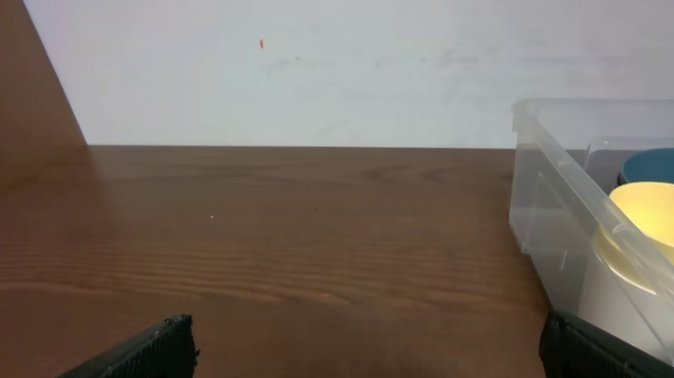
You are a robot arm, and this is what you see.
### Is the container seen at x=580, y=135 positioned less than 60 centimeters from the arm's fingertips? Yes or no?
yes

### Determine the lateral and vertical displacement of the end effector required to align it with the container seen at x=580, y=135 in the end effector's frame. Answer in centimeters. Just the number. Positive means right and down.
(22.9, 3.1)

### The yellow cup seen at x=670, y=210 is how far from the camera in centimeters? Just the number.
23.7

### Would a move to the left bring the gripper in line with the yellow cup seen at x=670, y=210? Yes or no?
no

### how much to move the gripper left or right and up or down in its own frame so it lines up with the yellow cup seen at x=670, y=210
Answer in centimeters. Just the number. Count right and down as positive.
(20.5, 3.7)

